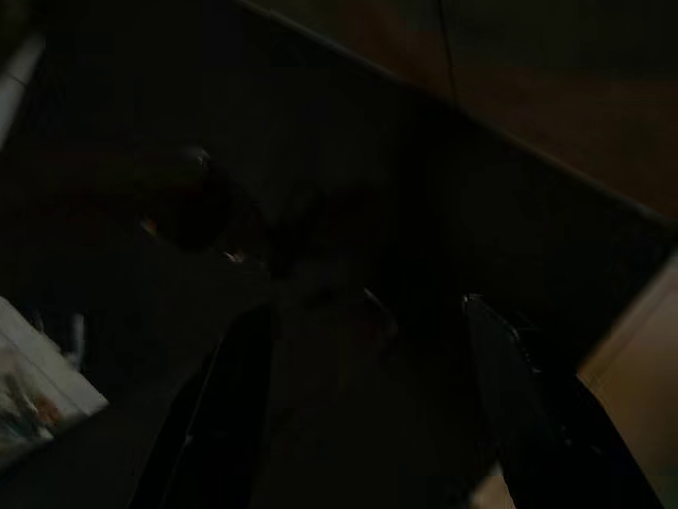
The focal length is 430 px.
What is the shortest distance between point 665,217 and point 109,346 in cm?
96.6

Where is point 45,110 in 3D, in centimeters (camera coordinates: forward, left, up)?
(90.6, 62.9, 30.9)

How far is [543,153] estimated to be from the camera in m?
0.637

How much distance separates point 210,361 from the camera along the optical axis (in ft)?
0.290

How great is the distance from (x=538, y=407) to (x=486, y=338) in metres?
0.025

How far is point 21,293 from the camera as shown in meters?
0.872

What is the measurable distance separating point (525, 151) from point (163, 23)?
30.34 inches

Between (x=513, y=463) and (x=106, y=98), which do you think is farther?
(x=106, y=98)

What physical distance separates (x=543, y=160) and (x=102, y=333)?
856 mm

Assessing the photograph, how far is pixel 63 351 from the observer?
0.862 metres

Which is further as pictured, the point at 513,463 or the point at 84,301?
the point at 84,301

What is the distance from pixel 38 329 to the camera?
871 millimetres

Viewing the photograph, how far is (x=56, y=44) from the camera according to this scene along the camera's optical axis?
0.911 m

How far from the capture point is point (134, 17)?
895 mm

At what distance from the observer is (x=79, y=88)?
2.961 feet

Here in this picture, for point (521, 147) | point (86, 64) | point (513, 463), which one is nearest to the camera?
point (513, 463)

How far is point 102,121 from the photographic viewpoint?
2.926 ft

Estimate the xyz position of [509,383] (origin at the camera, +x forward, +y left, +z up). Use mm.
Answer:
(87, -35, -26)

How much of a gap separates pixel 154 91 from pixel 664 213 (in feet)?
3.047

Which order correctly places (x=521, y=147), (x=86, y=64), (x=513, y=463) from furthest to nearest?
1. (x=86, y=64)
2. (x=521, y=147)
3. (x=513, y=463)

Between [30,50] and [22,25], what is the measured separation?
0.158 ft

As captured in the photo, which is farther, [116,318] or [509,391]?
[116,318]

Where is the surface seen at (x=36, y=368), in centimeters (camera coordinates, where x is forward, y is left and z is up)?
(84.6, 59.8, -22.6)
